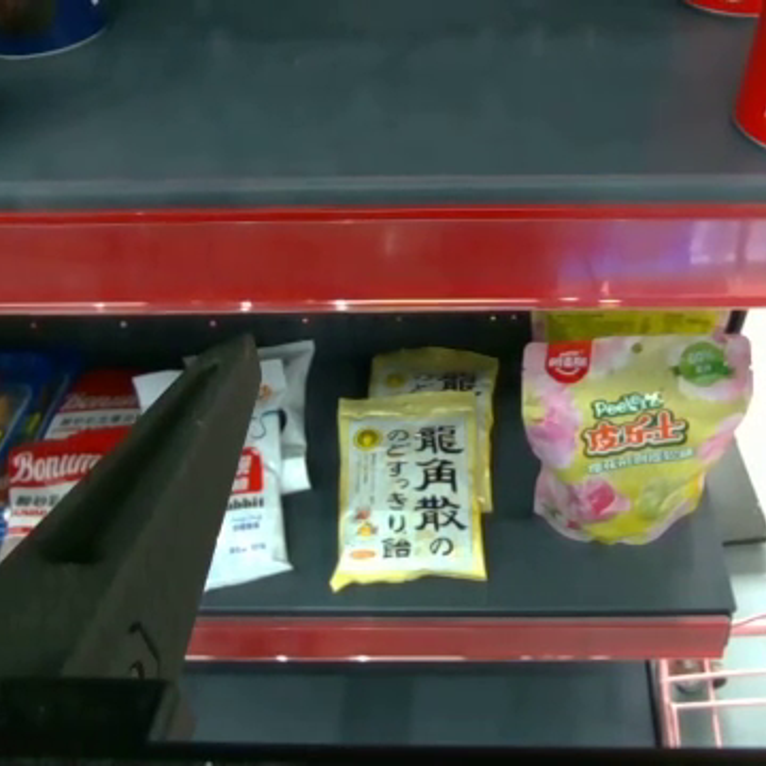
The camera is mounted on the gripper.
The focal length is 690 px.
If the camera's axes are x forward, y left, z up, what are the coordinates of the yellow packet relative to the camera, in inches?
(26.4, 2.4, -2.0)
